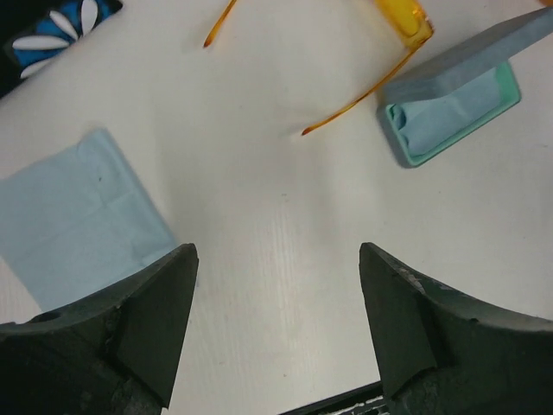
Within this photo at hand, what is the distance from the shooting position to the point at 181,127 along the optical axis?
0.266 m

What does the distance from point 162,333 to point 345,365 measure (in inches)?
9.96

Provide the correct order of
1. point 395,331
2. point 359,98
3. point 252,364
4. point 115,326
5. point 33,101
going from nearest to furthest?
point 115,326 → point 395,331 → point 33,101 → point 252,364 → point 359,98

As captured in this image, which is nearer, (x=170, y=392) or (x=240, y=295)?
(x=170, y=392)

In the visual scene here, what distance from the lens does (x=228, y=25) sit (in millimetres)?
275

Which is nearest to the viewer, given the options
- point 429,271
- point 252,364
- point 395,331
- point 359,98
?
point 395,331

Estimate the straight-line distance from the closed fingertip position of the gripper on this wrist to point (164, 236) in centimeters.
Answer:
14.2

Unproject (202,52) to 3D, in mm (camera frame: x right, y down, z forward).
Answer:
(-64, -124, 269)

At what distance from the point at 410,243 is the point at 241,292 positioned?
172mm

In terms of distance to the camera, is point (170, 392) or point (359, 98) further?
point (359, 98)

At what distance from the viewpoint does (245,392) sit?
28.4 centimetres

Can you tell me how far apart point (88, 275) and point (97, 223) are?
3.9cm

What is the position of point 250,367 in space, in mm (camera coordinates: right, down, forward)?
(-27, 137, 285)

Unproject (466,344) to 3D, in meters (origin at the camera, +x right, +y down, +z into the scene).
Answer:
(0.035, 0.026, 0.063)

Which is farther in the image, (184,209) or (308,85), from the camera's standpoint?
(308,85)

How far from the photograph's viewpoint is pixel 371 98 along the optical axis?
31.5cm

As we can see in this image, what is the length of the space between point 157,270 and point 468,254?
342mm

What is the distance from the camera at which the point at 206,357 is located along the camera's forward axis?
27.4 centimetres

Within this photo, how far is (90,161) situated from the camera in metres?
0.245

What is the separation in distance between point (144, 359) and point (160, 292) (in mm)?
19

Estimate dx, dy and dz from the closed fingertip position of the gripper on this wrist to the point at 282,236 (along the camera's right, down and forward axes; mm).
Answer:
(3, 6, 143)

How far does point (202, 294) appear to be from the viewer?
0.894 feet

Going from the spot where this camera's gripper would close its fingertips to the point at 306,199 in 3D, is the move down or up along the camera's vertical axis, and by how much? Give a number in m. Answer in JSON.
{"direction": "up", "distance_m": 0.026}

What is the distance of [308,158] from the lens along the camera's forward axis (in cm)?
29.8

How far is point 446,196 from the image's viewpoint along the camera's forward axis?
343 mm

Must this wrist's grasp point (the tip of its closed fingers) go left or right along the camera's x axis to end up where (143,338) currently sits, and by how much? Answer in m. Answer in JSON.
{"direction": "left", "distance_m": 0.035}

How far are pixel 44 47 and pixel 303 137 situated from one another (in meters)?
0.198
